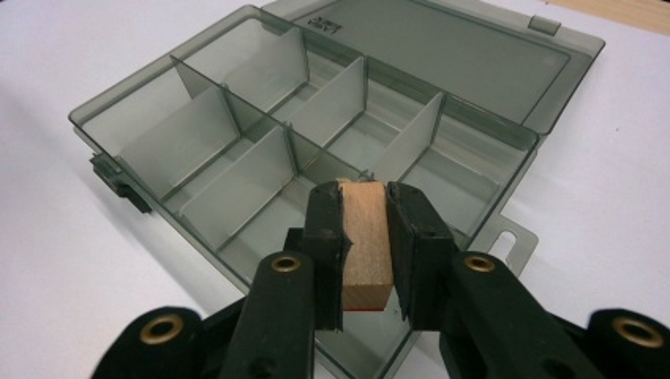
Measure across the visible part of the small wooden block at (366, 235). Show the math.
True span ~ 3.5 cm
Opposite edges: (365, 182), (368, 310)
Apparent span = sqrt((368 - 365)**2 + (310 - 182)**2) = 128 px
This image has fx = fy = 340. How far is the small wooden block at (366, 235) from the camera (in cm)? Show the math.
Distance from the camera = focal length * true span / apparent span = 340 * 3.5 / 128 = 9.3 cm
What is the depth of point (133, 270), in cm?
17.1
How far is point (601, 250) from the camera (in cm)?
16.3
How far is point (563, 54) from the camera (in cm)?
23.2
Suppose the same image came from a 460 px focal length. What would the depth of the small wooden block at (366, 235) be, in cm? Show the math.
Distance from the camera = focal length * true span / apparent span = 460 * 3.5 / 128 = 12.6 cm
